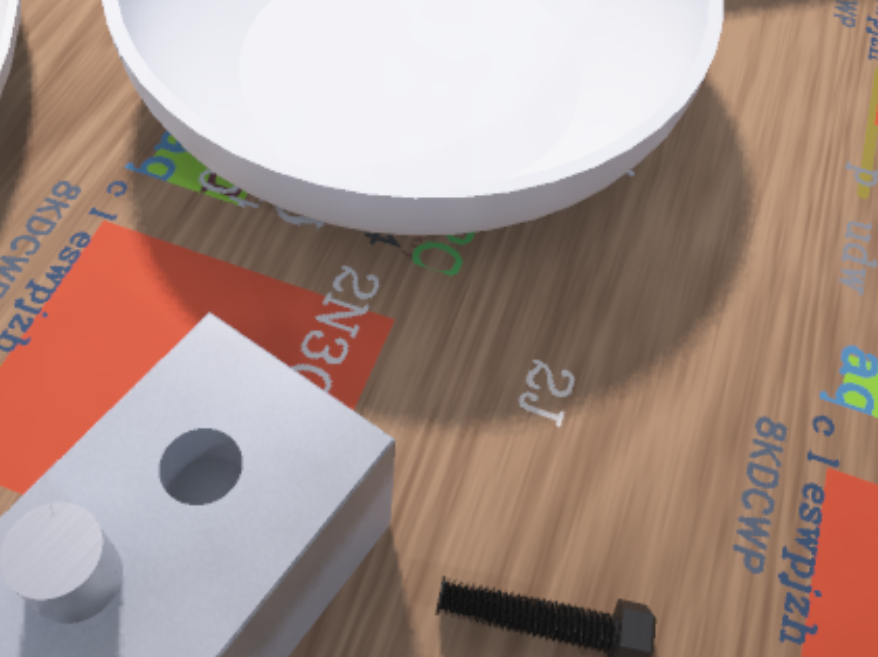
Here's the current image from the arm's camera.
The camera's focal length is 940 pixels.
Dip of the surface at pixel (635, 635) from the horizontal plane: 0 deg
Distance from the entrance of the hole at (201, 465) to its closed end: 0.013 m
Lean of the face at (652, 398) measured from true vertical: 90 deg
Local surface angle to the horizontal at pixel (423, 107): 0 deg
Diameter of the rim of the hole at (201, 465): 0.014 m
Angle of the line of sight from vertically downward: 31 deg
